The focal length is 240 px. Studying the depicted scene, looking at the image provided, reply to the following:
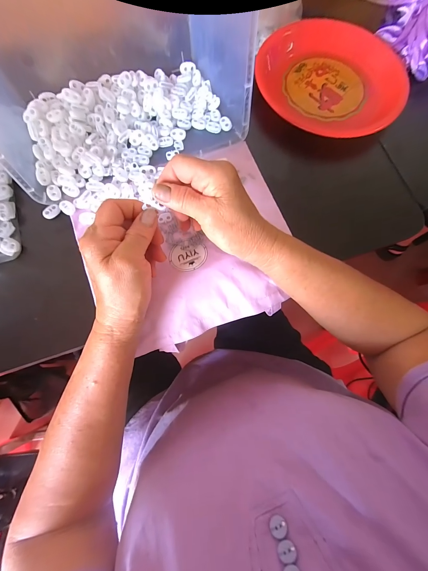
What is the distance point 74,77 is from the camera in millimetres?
330

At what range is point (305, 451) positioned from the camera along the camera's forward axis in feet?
0.651

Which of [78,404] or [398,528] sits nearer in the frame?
[398,528]

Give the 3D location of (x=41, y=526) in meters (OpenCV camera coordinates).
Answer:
(-0.153, 0.214, 0.215)

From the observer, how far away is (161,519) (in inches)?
7.35

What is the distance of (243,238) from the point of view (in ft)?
0.747

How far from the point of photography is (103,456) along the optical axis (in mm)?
250

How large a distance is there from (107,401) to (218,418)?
12.7 centimetres

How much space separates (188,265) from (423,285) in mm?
1237

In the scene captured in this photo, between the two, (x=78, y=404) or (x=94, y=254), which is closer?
(x=94, y=254)

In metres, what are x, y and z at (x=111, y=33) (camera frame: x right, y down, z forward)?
(-0.131, -0.322, 0.310)

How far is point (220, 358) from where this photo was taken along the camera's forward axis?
1.524ft

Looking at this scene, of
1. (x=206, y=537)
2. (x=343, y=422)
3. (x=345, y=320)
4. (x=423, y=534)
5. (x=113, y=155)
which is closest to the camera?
(x=423, y=534)

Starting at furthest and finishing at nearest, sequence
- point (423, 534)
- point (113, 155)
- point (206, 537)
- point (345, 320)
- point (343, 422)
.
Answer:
1. point (113, 155)
2. point (345, 320)
3. point (343, 422)
4. point (206, 537)
5. point (423, 534)

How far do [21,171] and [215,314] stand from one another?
0.284 meters

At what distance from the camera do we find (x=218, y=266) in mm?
293

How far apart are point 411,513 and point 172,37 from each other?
54.6 cm

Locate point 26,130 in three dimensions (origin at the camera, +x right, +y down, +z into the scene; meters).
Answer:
(-0.243, -0.201, 0.315)

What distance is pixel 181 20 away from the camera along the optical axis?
0.325m

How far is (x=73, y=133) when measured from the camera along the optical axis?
32.2 cm

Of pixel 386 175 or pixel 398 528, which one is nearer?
pixel 398 528

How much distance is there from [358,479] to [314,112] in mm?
455

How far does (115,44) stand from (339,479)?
20.76 inches
